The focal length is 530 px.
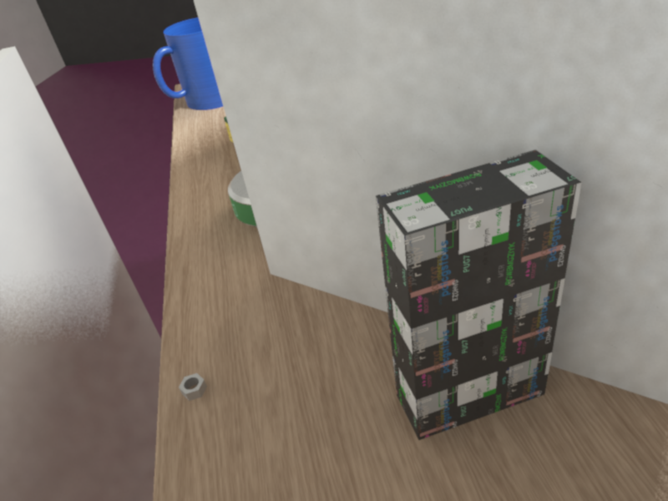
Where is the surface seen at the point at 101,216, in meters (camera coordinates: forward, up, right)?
(2.111, 0.135, -0.926)

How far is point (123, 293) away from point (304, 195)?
2.641ft

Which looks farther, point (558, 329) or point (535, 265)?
point (558, 329)

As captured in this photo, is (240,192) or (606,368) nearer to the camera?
(606,368)

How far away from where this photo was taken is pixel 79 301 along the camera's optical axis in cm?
84.8

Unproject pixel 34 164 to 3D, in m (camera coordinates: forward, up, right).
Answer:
(0.808, 0.130, -0.456)

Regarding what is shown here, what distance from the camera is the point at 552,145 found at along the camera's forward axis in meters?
0.270

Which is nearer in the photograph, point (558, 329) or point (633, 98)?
point (633, 98)

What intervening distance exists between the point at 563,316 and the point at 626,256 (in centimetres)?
6.2

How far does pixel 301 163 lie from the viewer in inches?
14.75

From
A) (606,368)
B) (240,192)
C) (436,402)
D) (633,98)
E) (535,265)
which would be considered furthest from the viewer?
(240,192)

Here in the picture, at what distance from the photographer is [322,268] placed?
0.434m

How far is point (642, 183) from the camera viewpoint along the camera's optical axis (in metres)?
0.257

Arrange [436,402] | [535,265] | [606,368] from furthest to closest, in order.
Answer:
[606,368]
[436,402]
[535,265]

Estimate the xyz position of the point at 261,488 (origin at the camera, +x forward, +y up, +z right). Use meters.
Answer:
(0.322, -0.144, -0.044)

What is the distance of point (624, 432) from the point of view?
1.041 feet

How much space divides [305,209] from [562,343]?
20.2cm

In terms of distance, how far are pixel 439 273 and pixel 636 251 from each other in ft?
0.371

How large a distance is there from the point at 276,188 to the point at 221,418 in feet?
0.562

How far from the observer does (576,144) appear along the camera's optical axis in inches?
10.34

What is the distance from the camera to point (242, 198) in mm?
525

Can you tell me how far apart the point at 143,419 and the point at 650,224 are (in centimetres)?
96.4

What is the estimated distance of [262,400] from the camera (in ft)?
1.222
